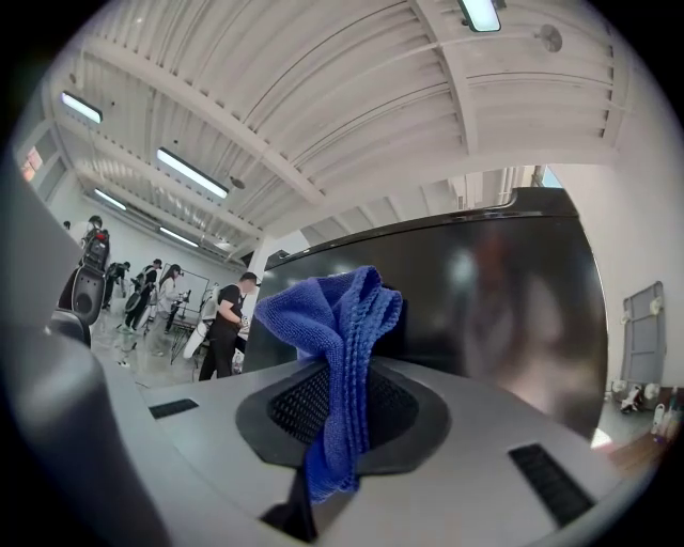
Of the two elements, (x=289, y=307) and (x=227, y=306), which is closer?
(x=289, y=307)

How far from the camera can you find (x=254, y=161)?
1.49 metres

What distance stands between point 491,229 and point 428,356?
9.5 centimetres

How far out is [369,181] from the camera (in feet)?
5.91

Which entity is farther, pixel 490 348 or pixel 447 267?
pixel 447 267

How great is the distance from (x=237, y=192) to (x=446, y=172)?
302.3 centimetres

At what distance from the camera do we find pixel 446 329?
3.37 inches

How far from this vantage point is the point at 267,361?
0.17 meters

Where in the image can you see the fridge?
[502, 299]

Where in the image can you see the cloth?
(336,319)

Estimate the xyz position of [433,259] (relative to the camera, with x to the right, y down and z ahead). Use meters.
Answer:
(0.061, -0.011, 0.104)

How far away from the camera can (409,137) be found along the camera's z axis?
1.28m

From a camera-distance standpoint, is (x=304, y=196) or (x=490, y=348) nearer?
(x=490, y=348)

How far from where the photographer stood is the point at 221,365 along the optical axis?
1368mm

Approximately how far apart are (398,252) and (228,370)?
217.2cm

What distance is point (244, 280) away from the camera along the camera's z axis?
1751mm

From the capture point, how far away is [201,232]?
3431 mm

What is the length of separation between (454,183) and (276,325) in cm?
590.2

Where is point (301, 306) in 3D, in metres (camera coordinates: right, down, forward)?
(-0.028, 0.020, 0.100)
